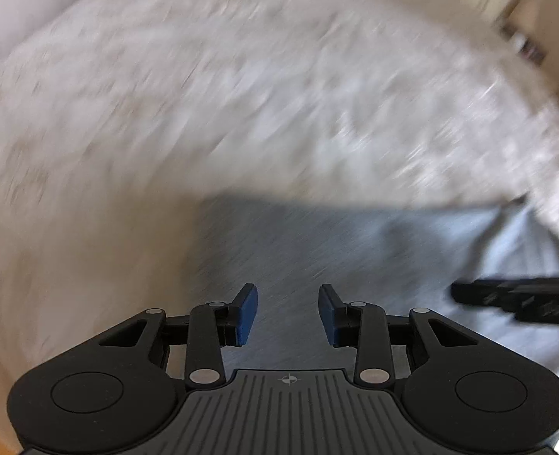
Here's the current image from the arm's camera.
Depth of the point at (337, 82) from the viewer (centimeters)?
35.6 cm
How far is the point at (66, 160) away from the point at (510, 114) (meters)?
0.767 m
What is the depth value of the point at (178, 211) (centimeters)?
23.3 cm
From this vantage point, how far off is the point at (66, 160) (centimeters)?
23.9 cm
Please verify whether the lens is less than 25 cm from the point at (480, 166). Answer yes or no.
No
